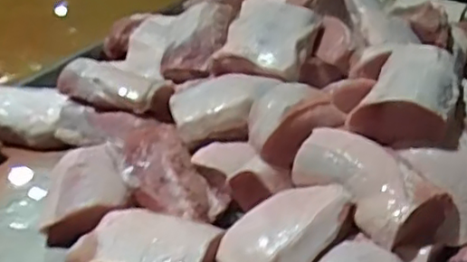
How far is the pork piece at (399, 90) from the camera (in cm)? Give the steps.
Edges: (349, 113), (455, 113)
Actual size: about 14.3 cm
Apparent size = 455 - 349 = 106 px
Focal length: about 640 px
Distance = focal length * actual size / apparent size = 640 * 14.3 / 106 = 86.3 cm
